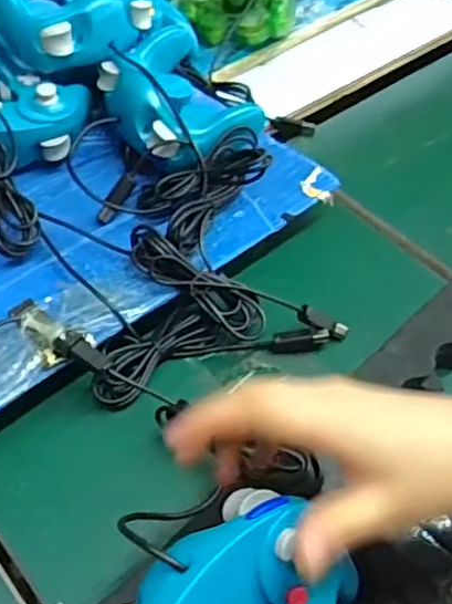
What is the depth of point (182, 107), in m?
0.535
